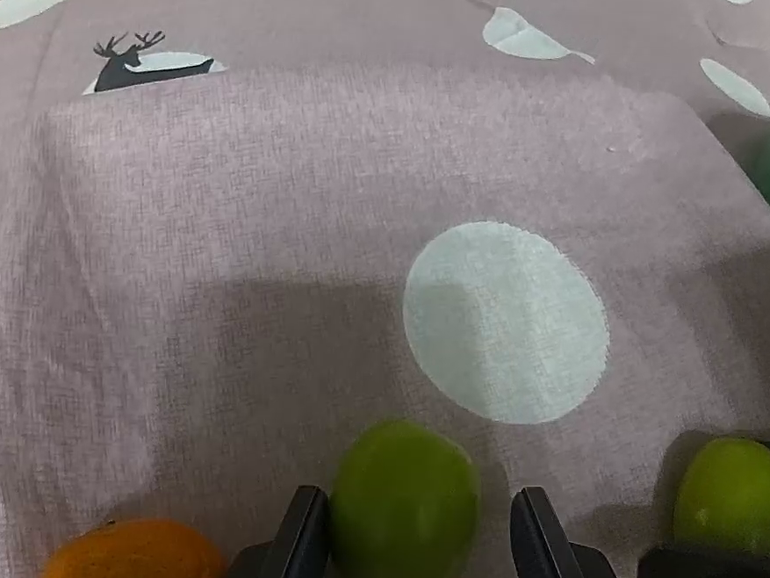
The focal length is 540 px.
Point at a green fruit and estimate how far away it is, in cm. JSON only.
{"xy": [403, 523], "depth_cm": 10.6}
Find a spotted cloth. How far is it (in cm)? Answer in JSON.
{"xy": [173, 127], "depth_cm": 15.7}
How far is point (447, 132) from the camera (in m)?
0.189
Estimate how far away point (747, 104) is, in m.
0.319
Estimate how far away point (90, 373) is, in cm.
12.6
